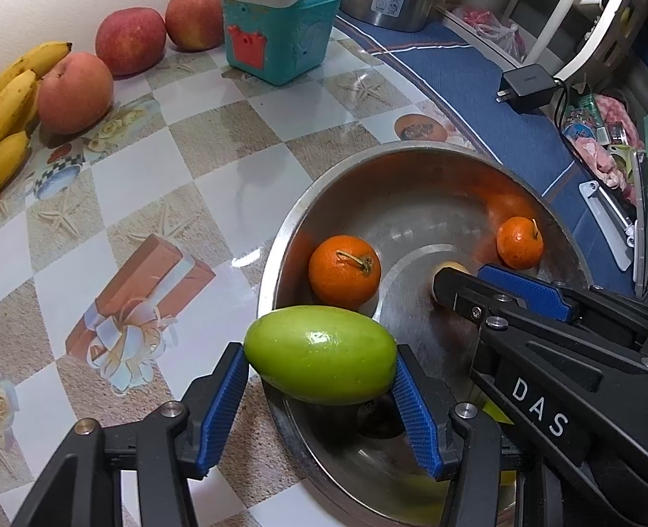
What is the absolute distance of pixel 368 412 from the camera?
13.5 centimetres

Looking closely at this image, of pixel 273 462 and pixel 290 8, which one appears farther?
pixel 290 8

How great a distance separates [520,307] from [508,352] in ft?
0.119

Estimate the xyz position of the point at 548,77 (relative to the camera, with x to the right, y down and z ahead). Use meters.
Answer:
(0.270, -0.222, 0.249)

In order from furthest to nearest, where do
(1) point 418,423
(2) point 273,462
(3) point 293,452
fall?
1. (2) point 273,462
2. (3) point 293,452
3. (1) point 418,423

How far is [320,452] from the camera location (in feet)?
0.382

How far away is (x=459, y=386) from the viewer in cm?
16.3

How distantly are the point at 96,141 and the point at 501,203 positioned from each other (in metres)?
0.317

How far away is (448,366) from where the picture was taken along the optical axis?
0.548 ft

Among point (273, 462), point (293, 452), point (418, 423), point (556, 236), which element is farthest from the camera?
point (556, 236)

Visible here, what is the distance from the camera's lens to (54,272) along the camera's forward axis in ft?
0.476

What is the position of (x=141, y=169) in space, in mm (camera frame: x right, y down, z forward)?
(-125, -65, 181)

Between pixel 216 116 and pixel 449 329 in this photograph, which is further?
pixel 216 116

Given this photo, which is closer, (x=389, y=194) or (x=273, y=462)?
(x=273, y=462)

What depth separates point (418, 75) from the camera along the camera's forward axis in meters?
0.274

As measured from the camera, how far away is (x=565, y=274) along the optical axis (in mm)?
184

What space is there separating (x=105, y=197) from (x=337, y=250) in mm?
160

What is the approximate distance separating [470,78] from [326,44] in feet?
0.616

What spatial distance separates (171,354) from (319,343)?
0.096m

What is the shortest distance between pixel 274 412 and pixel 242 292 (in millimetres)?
70

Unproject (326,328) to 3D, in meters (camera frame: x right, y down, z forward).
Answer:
(0.001, 0.021, 0.100)

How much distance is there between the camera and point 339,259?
14.5 cm

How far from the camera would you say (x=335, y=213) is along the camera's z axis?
16.8cm
